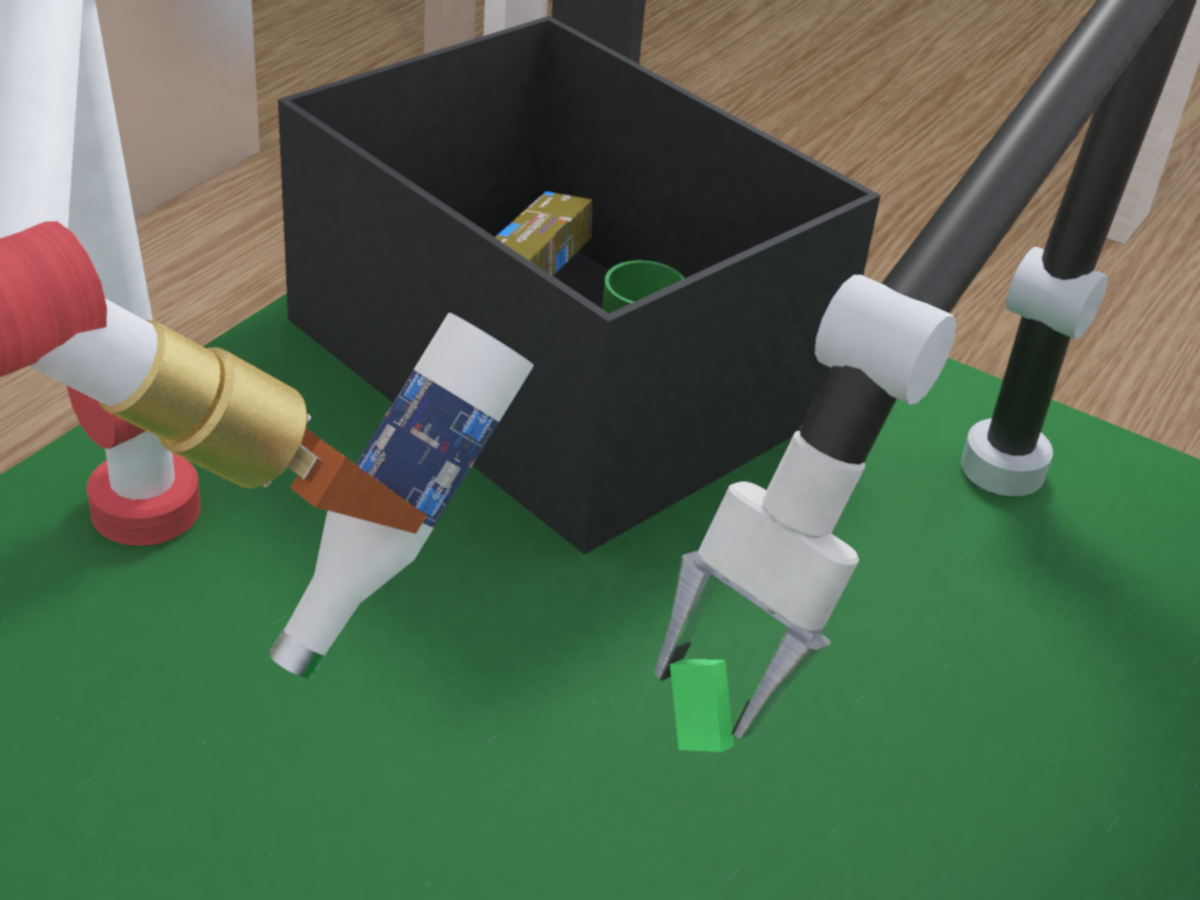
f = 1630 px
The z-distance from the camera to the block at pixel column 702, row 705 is 3.3 feet.
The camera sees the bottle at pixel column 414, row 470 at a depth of 3.1 feet.
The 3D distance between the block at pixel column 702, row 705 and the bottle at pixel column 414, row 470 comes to 0.7 feet.
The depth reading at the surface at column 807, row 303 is 4.3 feet.
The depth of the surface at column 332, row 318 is 4.7 feet.
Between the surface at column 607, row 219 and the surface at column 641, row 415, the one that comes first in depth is the surface at column 641, row 415.
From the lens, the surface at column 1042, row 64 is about 12.0 feet away.
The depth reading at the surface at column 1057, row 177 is 10.6 feet.
